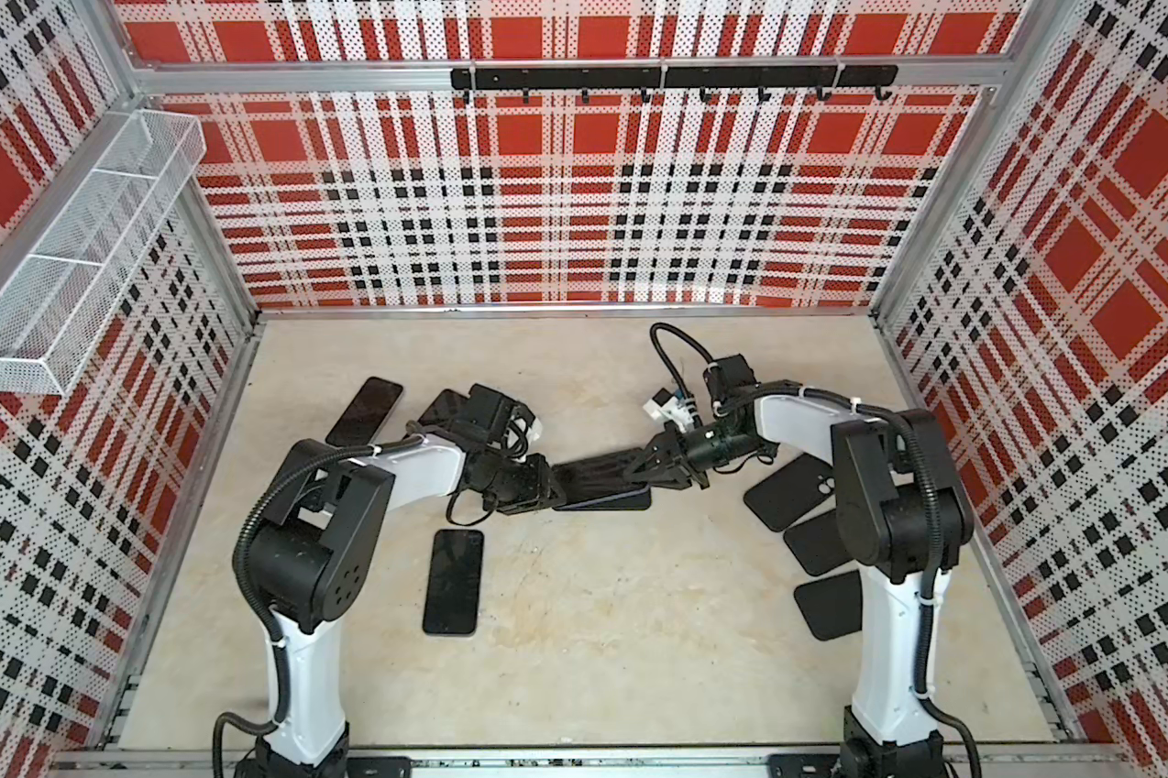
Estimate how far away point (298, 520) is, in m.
0.567
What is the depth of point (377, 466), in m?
0.580
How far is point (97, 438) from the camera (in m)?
0.861
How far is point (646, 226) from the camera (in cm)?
115.7
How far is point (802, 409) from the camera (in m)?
0.696
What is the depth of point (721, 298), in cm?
127.4
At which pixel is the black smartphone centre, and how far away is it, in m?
(451, 608), 0.883 m
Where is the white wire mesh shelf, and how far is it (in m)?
(35, 336), 0.692 m
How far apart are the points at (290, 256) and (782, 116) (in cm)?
83.8
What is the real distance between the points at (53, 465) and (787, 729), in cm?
92.6
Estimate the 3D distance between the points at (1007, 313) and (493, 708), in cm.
88.3
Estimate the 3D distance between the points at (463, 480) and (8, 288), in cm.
49.5
